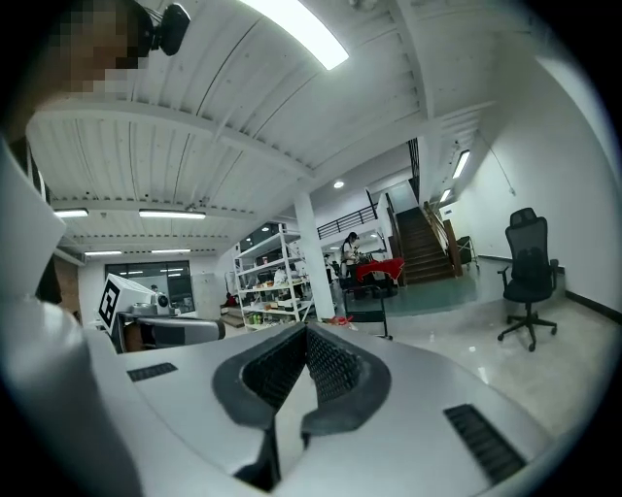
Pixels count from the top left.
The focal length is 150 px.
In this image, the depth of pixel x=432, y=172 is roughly 2.5 metres.
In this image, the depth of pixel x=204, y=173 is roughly 1.8 metres.
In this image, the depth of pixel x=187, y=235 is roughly 3.7 metres.
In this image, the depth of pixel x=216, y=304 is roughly 5.2 metres.
